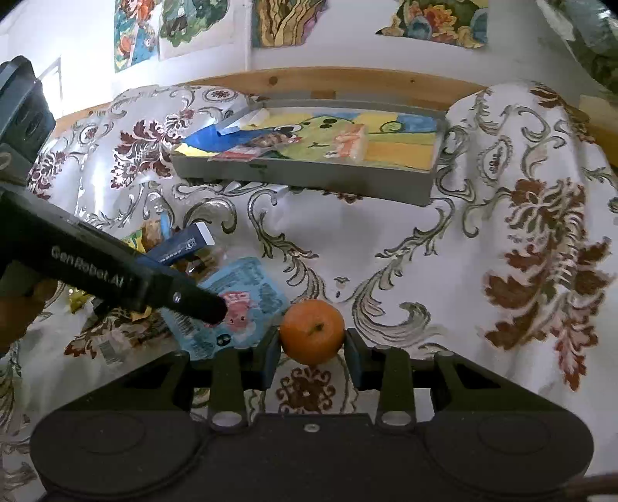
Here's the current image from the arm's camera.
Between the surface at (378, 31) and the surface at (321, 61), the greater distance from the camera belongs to the surface at (321, 61).
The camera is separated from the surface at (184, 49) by 55.5 cm.
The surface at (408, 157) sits 32.9 cm from the camera.
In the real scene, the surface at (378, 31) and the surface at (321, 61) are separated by 14.7 cm, point to point.
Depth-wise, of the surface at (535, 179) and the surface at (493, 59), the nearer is the surface at (535, 179).
